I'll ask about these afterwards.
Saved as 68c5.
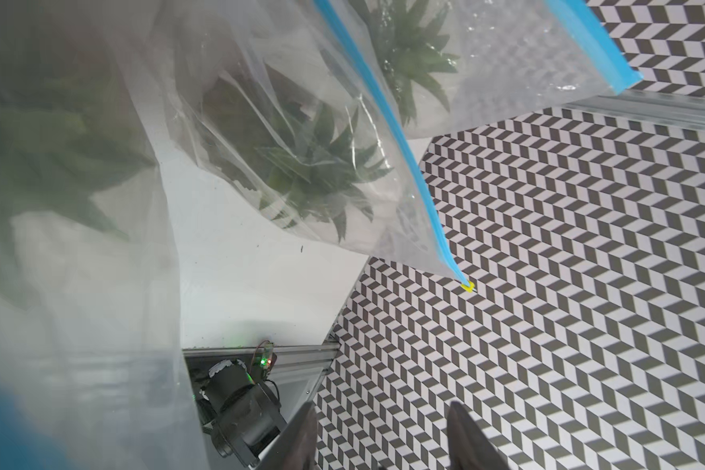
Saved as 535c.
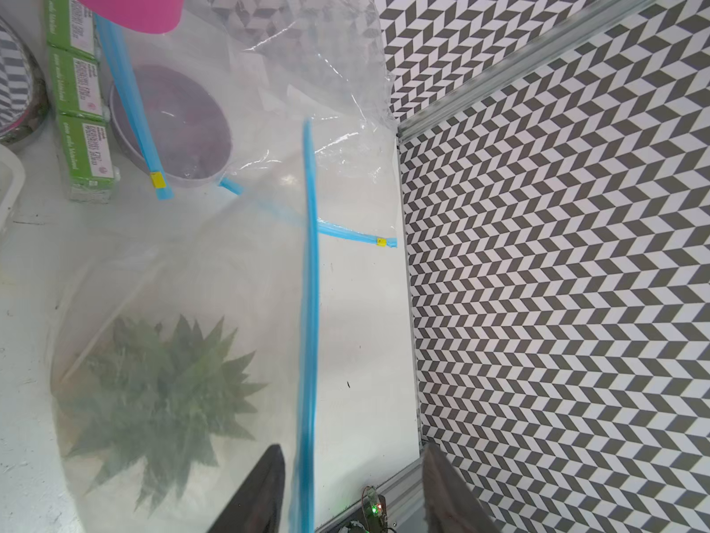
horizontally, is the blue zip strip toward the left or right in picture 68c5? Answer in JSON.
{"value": "right"}
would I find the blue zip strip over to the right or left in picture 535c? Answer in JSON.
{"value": "left"}
